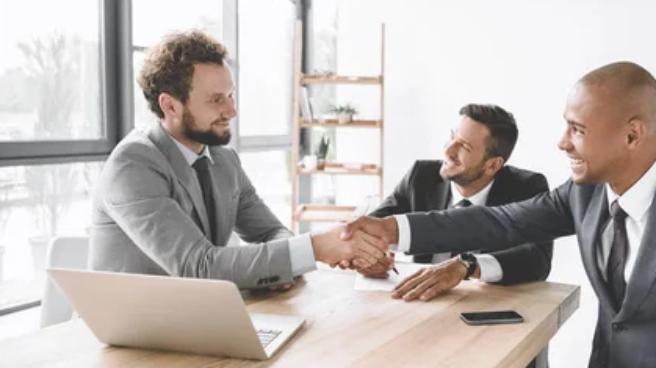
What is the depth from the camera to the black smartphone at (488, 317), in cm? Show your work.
Edge pixels: (461, 319), (522, 316)
Actual size across the line of sight ~ 13.8 cm
Size in the image = sqrt((522 - 461)**2 + (319 - 316)**2) = 61 px
Focal length ~ 730 px
Depth = focal length * actual size / size in the image = 730 * 13.8 / 61 = 165.1 cm
